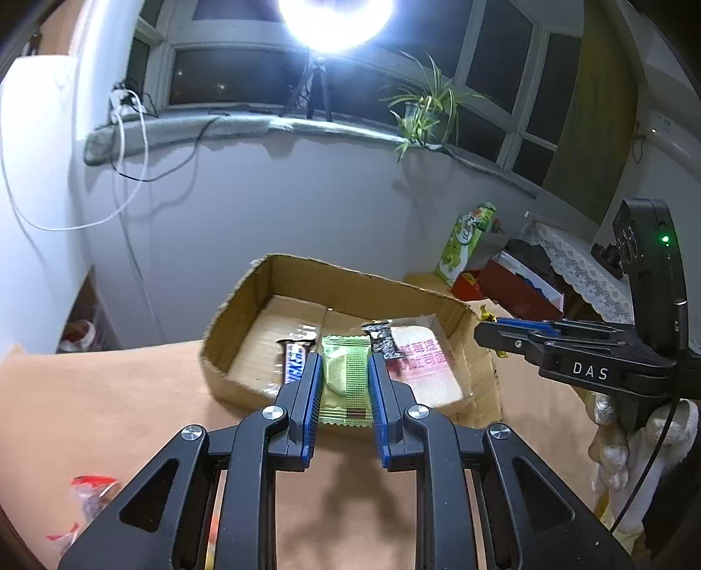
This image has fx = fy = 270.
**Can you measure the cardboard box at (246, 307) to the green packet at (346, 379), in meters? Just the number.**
0.192

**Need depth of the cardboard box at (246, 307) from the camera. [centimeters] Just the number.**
27.0

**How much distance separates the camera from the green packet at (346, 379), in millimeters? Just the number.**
111

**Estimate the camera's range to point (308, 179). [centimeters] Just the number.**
58.8

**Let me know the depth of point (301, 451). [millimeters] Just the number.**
66

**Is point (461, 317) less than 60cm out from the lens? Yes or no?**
yes

